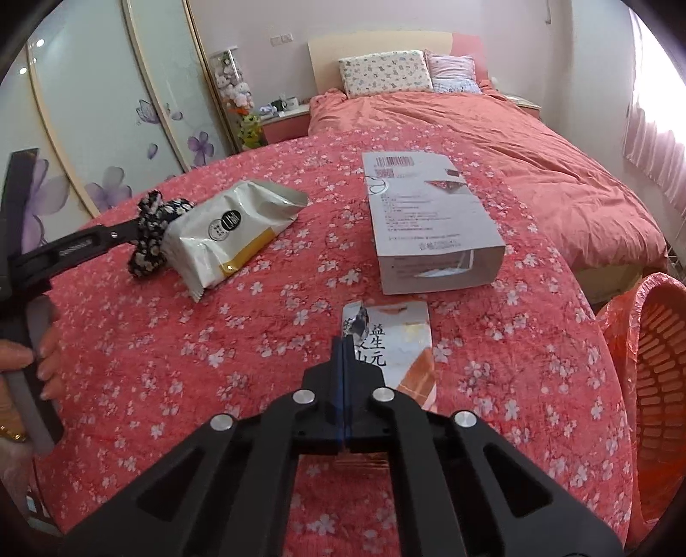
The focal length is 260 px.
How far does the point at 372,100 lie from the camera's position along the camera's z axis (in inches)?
56.18

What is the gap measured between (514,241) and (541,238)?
2.9cm

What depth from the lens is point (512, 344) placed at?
0.117m

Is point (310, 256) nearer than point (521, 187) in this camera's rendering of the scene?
Yes

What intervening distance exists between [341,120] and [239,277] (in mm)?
1315

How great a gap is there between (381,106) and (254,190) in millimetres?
1515

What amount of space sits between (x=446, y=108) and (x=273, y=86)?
1413 millimetres

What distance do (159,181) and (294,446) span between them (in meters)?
1.653

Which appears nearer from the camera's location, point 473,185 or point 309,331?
point 309,331

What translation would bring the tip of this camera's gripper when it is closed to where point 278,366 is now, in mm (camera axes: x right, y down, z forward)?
(-35, 10, 4)

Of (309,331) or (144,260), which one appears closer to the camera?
(309,331)

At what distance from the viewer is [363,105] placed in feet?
4.537

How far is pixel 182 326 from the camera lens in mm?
162

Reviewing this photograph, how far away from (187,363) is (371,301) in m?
0.123

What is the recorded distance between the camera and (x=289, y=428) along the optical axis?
0.211 ft

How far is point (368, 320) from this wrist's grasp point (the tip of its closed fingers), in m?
0.024

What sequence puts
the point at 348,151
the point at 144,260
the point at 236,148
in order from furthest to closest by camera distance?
1. the point at 236,148
2. the point at 348,151
3. the point at 144,260

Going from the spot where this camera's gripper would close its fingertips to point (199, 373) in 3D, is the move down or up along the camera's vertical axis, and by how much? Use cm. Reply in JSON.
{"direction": "down", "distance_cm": 2.0}

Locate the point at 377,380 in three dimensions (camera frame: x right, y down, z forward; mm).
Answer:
(13, 37, 91)

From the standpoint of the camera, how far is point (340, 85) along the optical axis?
1.658 m

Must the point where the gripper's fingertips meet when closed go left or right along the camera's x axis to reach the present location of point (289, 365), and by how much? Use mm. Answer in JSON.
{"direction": "left", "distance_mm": 29}

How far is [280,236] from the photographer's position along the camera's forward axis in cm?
20.6

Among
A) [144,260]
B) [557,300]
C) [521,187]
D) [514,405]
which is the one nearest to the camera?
[514,405]

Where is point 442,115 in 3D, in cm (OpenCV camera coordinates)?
(53.9, -87.8, 112.9)

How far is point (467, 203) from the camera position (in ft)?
0.466

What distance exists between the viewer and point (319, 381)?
0.294ft
